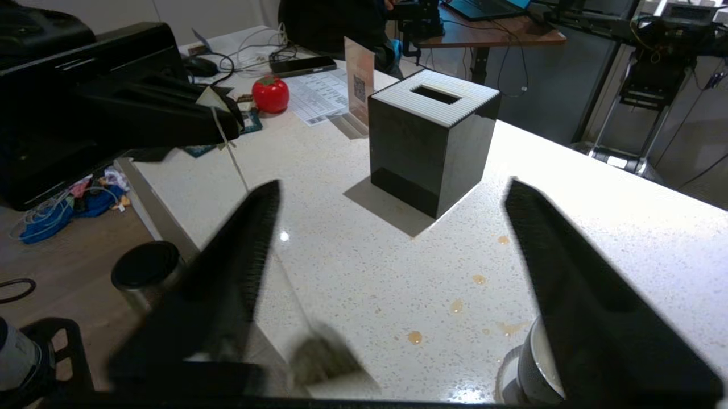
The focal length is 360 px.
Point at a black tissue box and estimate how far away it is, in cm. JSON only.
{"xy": [431, 137], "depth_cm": 46.9}
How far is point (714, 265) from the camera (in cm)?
46.1
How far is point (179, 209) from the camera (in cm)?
58.1
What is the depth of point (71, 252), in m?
1.64
